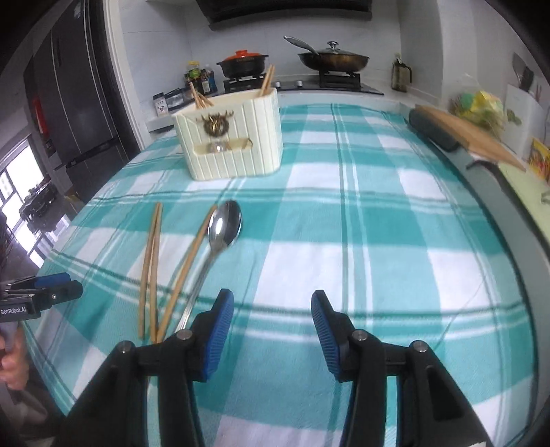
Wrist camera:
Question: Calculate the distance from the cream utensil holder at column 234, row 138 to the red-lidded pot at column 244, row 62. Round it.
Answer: 77 cm

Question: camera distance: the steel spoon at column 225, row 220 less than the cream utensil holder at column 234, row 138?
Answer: Yes

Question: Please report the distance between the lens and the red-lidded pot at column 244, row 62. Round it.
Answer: 70 cm

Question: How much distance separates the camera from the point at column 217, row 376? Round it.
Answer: 14 cm

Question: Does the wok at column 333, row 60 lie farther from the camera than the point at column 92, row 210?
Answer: Yes

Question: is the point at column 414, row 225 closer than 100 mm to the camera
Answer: No

